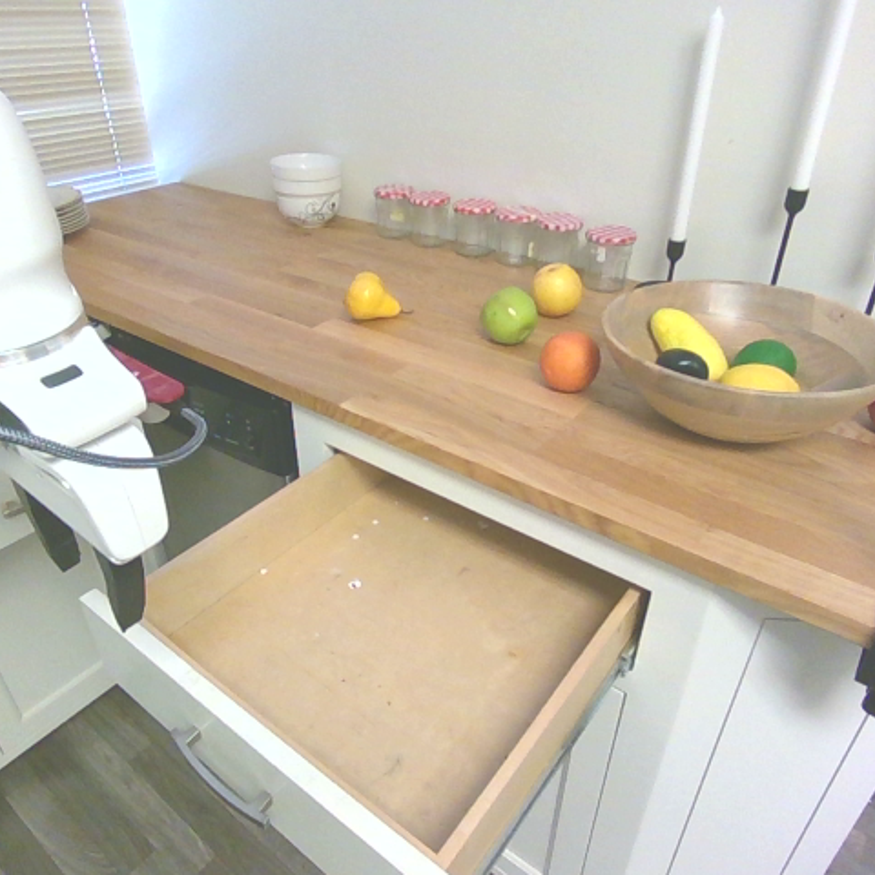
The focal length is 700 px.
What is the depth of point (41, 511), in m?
0.511
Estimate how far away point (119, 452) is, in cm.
39.2
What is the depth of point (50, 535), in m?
0.524
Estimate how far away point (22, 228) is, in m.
0.359
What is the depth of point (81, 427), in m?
0.373
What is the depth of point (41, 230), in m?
0.369
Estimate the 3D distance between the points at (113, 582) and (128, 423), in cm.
12.7
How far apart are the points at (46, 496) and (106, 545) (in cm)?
7.9
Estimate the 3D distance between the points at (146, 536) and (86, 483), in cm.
5.2
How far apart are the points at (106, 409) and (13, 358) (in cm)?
5.6
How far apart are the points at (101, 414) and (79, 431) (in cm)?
1.4
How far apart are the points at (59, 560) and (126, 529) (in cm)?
17.5
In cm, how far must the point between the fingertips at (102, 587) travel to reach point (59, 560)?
4.3
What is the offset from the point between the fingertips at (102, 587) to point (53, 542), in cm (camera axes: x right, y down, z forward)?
-3.7, -3.4, 0.0
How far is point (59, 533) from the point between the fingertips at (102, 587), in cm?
5.3
